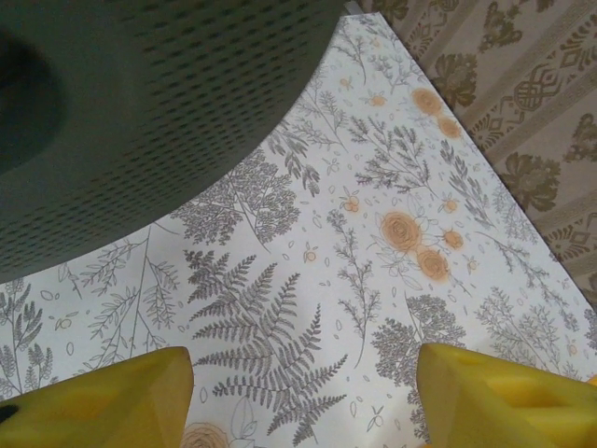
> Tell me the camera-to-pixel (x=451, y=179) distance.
384 millimeters
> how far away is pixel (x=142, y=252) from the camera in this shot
268 millimeters
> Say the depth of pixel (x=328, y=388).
264 millimeters
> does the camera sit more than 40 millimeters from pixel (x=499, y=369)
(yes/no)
Yes
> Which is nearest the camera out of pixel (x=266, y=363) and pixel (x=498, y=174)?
Pixel (x=266, y=363)
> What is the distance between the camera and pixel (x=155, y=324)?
251 millimeters
